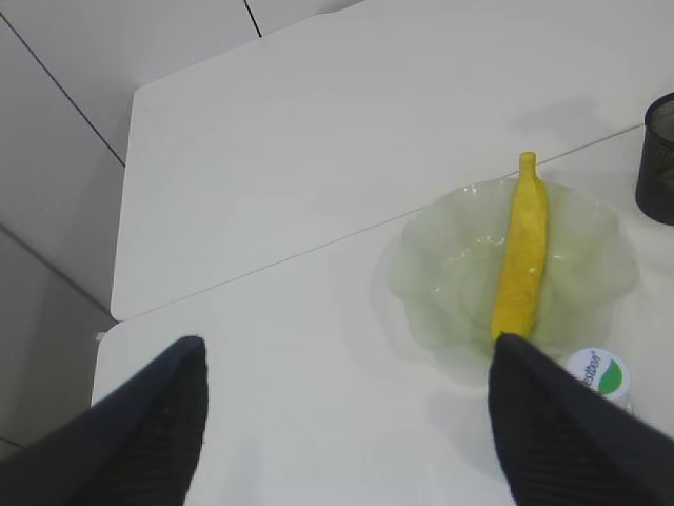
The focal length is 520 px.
The plate @ (442,274) lies ahead of the gripper tips, along the gripper axis, by 0.400 meters.
The plate @ (442,274) is positioned to the gripper's right.
